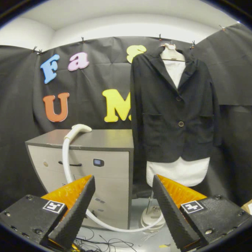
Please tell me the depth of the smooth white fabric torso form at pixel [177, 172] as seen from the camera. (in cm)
About 52 cm from the camera.

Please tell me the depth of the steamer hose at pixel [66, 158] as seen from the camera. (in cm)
About 39 cm from the camera.

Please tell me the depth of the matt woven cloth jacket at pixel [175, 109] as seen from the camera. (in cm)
About 50 cm from the camera.

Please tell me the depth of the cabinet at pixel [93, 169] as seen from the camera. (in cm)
About 45 cm from the camera.

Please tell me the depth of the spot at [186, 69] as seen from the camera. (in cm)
About 46 cm from the camera.

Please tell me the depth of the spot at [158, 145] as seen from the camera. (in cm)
About 52 cm from the camera.

